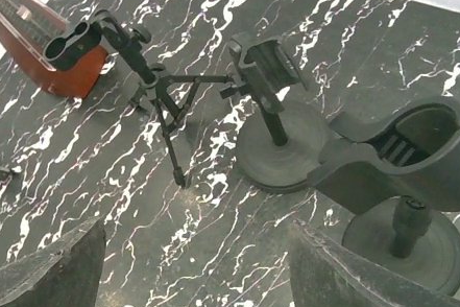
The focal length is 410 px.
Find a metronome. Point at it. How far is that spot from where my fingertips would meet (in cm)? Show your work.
Where the fingertips would meet: at (194, 228), depth ≈ 14.9 cm
Metronome: at (23, 23), depth ≈ 54.6 cm
Forward = object depth - fingertip depth = 54.6 - 14.9 = 39.7 cm
Right of the fingertips ≈ -23.4 cm
Down from the fingertips ≈ -22.2 cm
Distance = sqrt(forward^2 + right^2 + down^2) = sqrt(39.7^2 + (-23.4)^2 + (-22.2)^2) = 51.2 cm
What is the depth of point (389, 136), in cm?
21.6
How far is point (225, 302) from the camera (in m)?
0.443
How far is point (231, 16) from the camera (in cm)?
59.8
